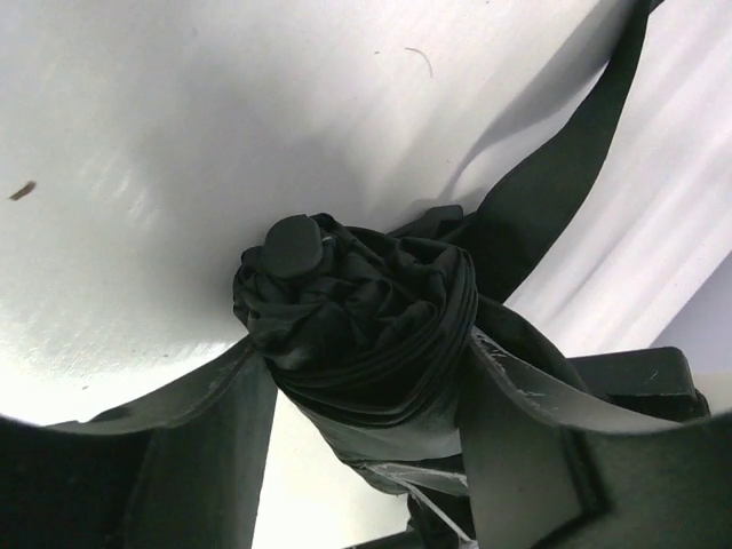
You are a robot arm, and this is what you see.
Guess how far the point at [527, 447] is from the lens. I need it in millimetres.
The point at [527, 447] sits about 71 mm away.
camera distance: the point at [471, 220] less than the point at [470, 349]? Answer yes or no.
No.
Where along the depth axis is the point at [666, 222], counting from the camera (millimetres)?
It's roughly 370 mm from the lens.
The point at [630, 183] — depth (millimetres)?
It's about 275 mm away.
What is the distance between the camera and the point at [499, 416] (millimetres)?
It's roughly 86 mm from the lens.
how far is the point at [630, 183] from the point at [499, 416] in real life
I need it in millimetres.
I'd say 248 mm.
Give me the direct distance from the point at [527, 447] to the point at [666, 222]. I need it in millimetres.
Close to 380 mm.
